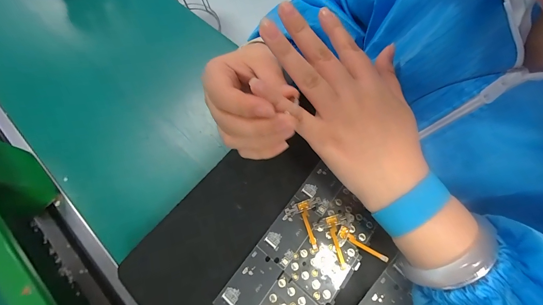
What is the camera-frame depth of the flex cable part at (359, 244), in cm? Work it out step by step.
Edge pixels: (339, 230), (388, 259)
True span parallel to the image plane ≈ 5.0 cm
Apparent span = √((388 - 339)² + (259 - 230)²) = 57 px
Focal length ≈ 260 px
Depth = focal length · true span / apparent span = 260 · 5.0 / 57 = 22.8 cm
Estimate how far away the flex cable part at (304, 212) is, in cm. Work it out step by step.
Edge pixels: (315, 198), (315, 251)
True span parallel to the image plane ≈ 4.9 cm
Apparent span = 251 - 198 = 53 px
Depth = focal length · true span / apparent span = 260 · 4.9 / 53 = 24.0 cm
